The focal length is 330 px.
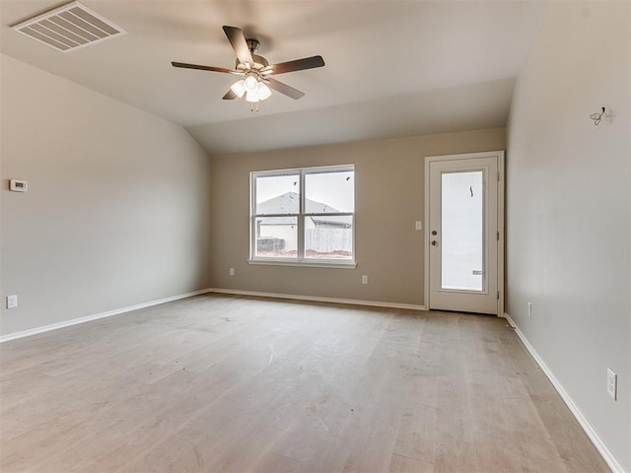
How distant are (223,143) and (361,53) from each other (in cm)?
306

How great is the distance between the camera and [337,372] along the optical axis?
2.42 metres

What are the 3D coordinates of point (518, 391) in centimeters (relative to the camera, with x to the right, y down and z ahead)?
(132, 102, 212)

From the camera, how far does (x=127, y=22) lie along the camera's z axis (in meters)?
2.57

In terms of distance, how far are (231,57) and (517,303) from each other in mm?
3803

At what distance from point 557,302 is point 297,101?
3.40 m

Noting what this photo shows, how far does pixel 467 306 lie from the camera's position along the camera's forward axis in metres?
4.23

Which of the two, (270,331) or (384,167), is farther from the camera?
(384,167)

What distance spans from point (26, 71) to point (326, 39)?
2.99 meters

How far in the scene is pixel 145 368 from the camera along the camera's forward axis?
2.48 m

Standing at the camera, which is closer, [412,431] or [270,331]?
[412,431]

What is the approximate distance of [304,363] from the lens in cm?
260

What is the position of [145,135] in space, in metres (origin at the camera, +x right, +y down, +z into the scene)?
(-2.35, -1.40, 4.49)

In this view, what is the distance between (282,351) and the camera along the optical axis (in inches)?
113

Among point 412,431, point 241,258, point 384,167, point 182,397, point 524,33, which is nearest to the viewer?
point 412,431

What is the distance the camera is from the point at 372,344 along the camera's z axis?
304 cm

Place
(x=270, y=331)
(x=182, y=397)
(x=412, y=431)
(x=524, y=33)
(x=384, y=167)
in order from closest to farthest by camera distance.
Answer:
(x=412, y=431)
(x=182, y=397)
(x=524, y=33)
(x=270, y=331)
(x=384, y=167)

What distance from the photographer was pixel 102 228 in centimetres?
396

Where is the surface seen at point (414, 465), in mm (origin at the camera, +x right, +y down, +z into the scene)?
(440, 1018, 1443)

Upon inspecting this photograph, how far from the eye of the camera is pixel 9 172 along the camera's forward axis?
3.12m

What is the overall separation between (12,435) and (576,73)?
142 inches

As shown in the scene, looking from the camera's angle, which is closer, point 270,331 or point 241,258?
point 270,331

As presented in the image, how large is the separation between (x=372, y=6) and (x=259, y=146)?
10.5ft
